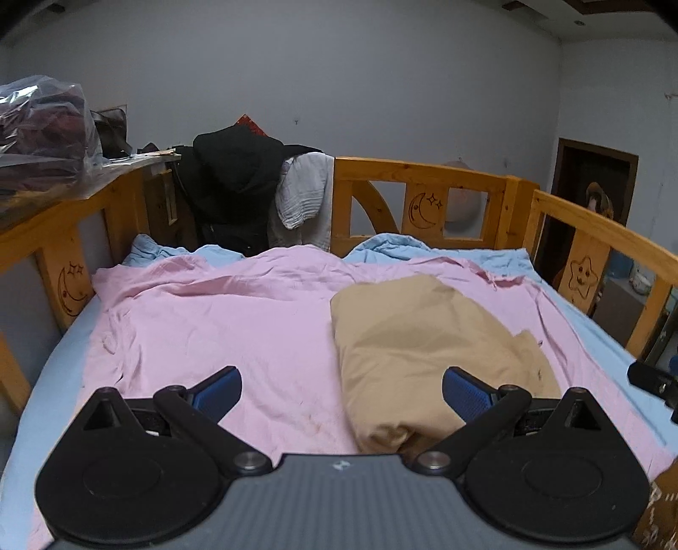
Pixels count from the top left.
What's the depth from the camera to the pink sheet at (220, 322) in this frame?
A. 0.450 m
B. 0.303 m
A.
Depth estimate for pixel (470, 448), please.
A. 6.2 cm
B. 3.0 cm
A.
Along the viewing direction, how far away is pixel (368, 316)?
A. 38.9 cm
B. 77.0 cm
A.
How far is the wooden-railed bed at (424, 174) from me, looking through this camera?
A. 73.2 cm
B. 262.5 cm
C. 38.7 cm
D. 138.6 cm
A.
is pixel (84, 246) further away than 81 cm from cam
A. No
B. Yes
A.
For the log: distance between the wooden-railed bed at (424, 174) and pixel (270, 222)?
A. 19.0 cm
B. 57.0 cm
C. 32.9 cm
B.
